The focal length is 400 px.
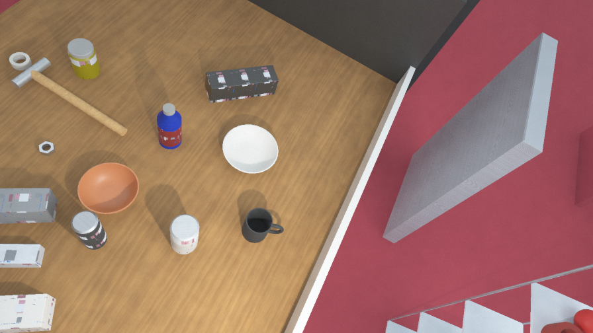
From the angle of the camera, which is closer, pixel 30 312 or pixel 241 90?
pixel 30 312

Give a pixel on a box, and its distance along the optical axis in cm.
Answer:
[241,83], 120.6 cm

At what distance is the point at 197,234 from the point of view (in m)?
0.924

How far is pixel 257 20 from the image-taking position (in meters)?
1.446

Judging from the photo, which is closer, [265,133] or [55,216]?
[55,216]

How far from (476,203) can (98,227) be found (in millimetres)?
2236

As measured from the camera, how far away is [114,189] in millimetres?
1033

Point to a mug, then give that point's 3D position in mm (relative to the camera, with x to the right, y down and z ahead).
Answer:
(259, 224), at (-102, 160, 1089)

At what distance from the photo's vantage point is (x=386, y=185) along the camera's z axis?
2.369m

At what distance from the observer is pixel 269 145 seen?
119.4 centimetres

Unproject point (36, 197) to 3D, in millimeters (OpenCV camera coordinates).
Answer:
(-594, 72, 910)

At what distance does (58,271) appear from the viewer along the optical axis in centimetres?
92.0

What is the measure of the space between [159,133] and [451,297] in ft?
5.898

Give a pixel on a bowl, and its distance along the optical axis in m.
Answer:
[250, 148], 1.191 m

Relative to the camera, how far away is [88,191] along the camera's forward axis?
1002mm

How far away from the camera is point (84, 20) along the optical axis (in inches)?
49.44

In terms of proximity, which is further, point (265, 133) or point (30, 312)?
point (265, 133)

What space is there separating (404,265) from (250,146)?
4.433 ft

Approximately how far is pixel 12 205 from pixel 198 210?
41.3 cm

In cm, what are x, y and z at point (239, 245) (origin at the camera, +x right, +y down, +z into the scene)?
(-15.2, 21.0, 105.4)
